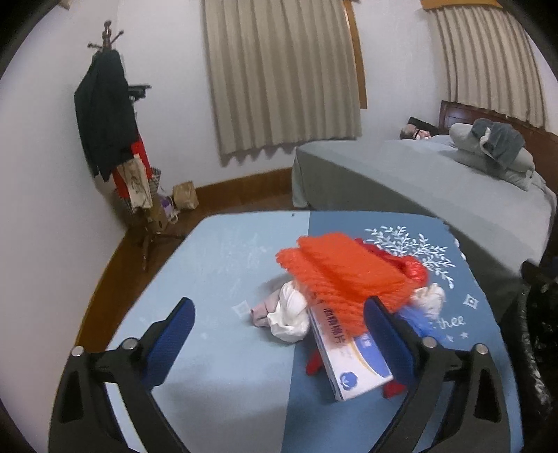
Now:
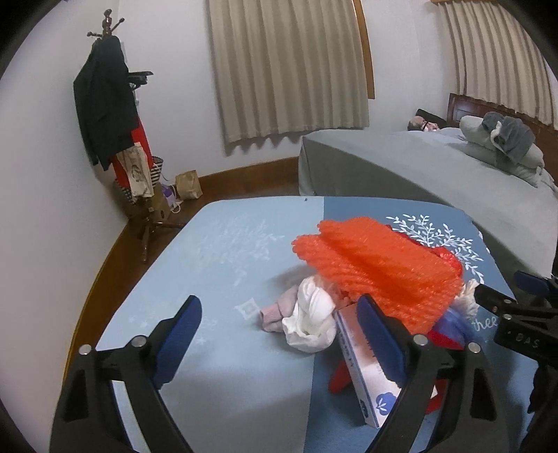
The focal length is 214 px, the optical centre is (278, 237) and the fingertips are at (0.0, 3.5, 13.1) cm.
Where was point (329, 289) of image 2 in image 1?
[303, 291]
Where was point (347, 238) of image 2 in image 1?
[318, 251]
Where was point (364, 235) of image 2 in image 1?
[332, 249]
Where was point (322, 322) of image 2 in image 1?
[297, 316]
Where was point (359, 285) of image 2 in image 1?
[323, 287]
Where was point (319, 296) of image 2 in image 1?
[295, 296]
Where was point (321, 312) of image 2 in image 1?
[296, 307]
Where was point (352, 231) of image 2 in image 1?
[323, 245]
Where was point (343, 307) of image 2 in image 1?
[314, 305]
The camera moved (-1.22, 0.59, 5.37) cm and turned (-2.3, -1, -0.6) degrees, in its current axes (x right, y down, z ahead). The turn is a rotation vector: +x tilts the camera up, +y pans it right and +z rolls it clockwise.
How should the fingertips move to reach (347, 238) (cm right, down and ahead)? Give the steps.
In image 1: (318, 251)
Lens distortion: too large to triangulate
Estimated depth ≈ 17.1 cm
Right of the camera ≈ 5.7 cm
Down from the camera ≈ 0.1 cm
Offset = (right, down, depth) - fingertips = (5.7, 0.1, 17.1) - (0.0, 3.5, 13.1) = (5.7, -3.4, 4.0) cm
Between the fingers? no
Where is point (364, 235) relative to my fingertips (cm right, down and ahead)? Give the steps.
In image 1: (332, 249)
Lens distortion: too large to triangulate
Estimated depth ≈ 17.4 cm
Right of the camera ≈ 7.3 cm
Down from the camera ≈ -0.1 cm
Offset = (right, down, depth) - fingertips = (7.3, -0.1, 17.4) - (0.0, 3.5, 13.1) = (7.3, -3.6, 4.3) cm
Between the fingers? no
